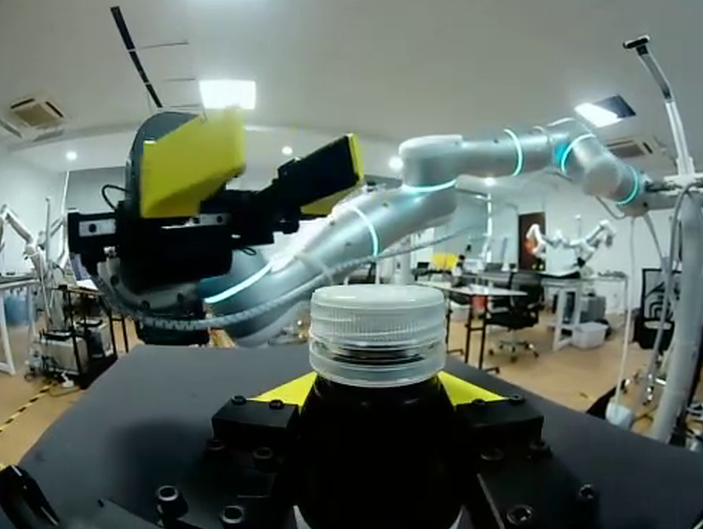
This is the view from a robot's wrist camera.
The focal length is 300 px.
Input: The spot at pixel 231,356 to the spot at pixel 606,113, how far?
1) 12 ft 2) 16 ft
Output: 1
Input: How much larger is the depth of the spot at pixel 566,220 than that of the spot at pixel 374,40?
1) 19 ft 2) 9 ft
Output: 2
Input: Find the distance between the spot at pixel 291,83 and the camera.
1) 7 ft 2) 4 ft
Output: 1
Input: From where this photo was taken, how far away is the spot at pixel 606,113?
1) 6 ft 2) 4 ft 3) 3 ft
Output: 1
Input: Can you estimate how far the spot at pixel 566,220 is from the spot at pixel 291,83?
1) 16 ft 2) 32 ft
Output: 1
